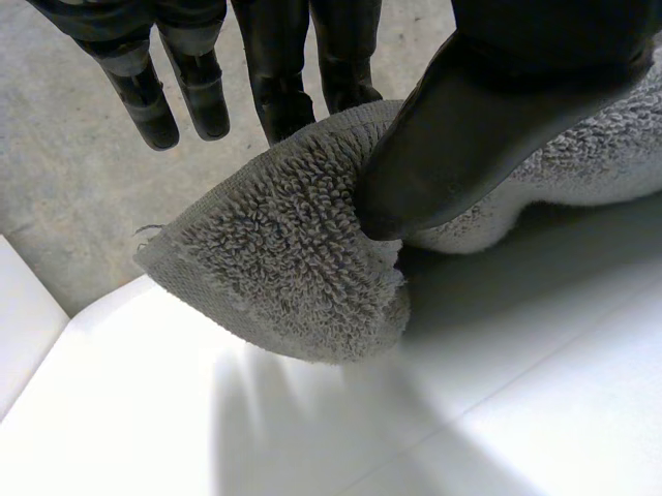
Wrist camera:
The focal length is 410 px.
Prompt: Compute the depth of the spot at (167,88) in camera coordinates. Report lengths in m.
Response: 0.576 m.

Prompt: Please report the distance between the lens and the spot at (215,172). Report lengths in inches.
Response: 24.7 in.

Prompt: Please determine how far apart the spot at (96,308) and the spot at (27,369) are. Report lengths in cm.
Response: 13.4 cm.

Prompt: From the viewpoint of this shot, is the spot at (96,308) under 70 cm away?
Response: Yes.

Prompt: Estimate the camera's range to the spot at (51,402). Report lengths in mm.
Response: 359 mm.

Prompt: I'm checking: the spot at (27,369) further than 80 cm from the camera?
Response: No.

